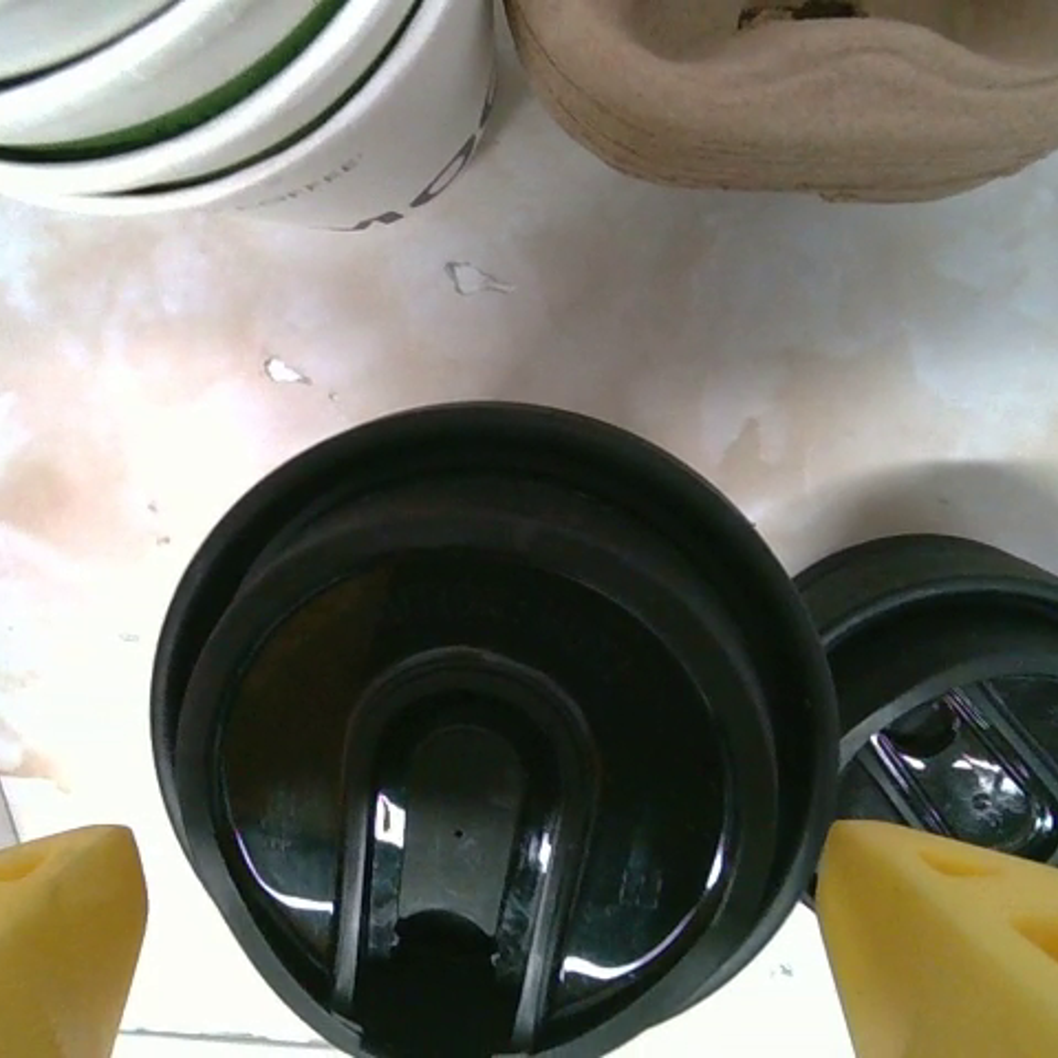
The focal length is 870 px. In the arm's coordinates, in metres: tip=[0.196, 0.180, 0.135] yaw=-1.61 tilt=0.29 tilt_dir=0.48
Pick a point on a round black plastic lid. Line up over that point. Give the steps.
Round black plastic lid: at (488, 730)
Going straight down, the gripper lands at: (485, 851)
Offset right in the picture ≈ -0.001 m
Offset up in the picture ≈ 0.014 m
Picture right, in the arm's axes = (cos(yaw), sin(yaw)) = (cos(-1.61), sin(-1.61)) = (-0.039, -0.999)
Picture up, in the arm's axes = (-sin(yaw), cos(yaw)) = (0.999, -0.039)
Move = offset right × picture right + offset up × picture up = -0.001 × (-0.039, -0.999) + 0.014 × (0.999, -0.039) = (0.014, 0.000) m
Target = tip + move = (0.196, 0.180) + (0.014, 0.000) = (0.210, 0.180) m
Length of the move = √(0.014² + 0.000²) = 0.014 m
Lined up before moving (within 0.02 m)? 0.014 < 0.02, so yes
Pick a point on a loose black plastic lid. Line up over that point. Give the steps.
Loose black plastic lid: at (995, 695)
Going straight down, the gripper lands at: (485, 851)
Offset right in the picture ≈ 0.085 m
Offset up in the picture ≈ -0.009 m (measured parallel to the ground, though from here the point appears above the landing spot)
Picture right, in the arm's axes = (cos(yaw), sin(yaw)) = (cos(-1.61), sin(-1.61)) = (-0.039, -0.999)
Picture up, in the arm's axes = (-sin(yaw), cos(yaw)) = (0.999, -0.039)
Move = offset right × picture right + offset up × picture up = 0.085 × (-0.039, -0.999) + (-0.009) × (0.999, -0.039) = (-0.012, -0.085) m
Target = tip + move = (0.196, 0.180) + (-0.012, -0.085) = (0.184, 0.095) m
Length of the move = √((-0.012)² + (-0.085)²) = 0.086 m
Lined up before moving (within 0.02 m)? 0.086 ≥ 0.02, so no
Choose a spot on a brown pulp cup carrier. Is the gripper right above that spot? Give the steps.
Brown pulp cup carrier: at (829, 91)
Going straight down, the gripper lands at: (485, 851)
Offset right in the picture ≈ 0.042 m
Offset up in the picture ≈ 0.090 m
Picture right, in the arm's axes = (cos(yaw), sin(yaw)) = (cos(-1.61), sin(-1.61)) = (-0.039, -0.999)
Picture up, in the arm's axes = (-sin(yaw), cos(yaw)) = (0.999, -0.039)
Move = offset right × picture right + offset up × picture up = 0.042 × (-0.039, -0.999) + 0.090 × (0.999, -0.039) = (0.088, -0.045) m
Target = tip + move = (0.196, 0.180) + (0.088, -0.045) = (0.284, 0.135) m
Length of the move = √(0.088² + (-0.045)²) = 0.099 m
Lined up (within 0.02 m)? 0.099 ≥ 0.02, so no
